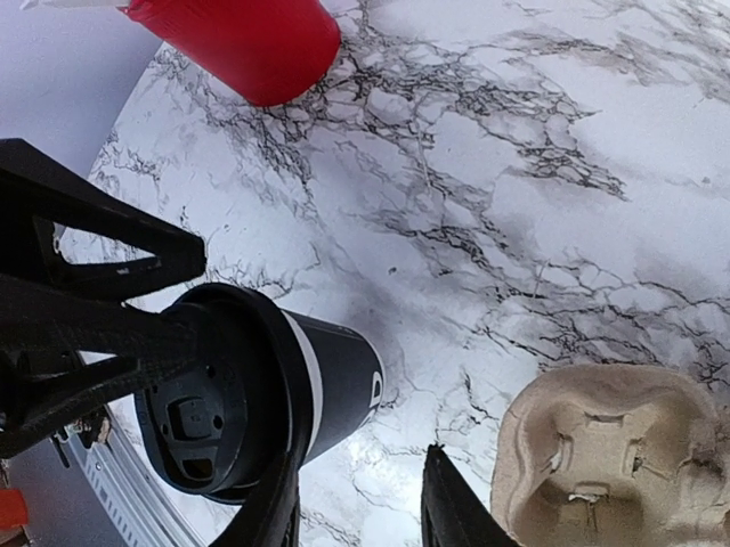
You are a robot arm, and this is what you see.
Input: The surface at (457, 318) farther than the surface at (347, 408) by, in centimeters?
Output: 5.5 cm.
Input: Please identify which of the surface at (153, 141) and the surface at (435, 415) is nearest the camera.
Output: The surface at (435, 415).
Input: Quick one: depth of the surface at (552, 514), in centimeters?
Output: 15.5 cm.
Input: Okay, the surface at (62, 397) versus the surface at (511, 199): which one's closer to the camera?
Output: The surface at (62, 397).
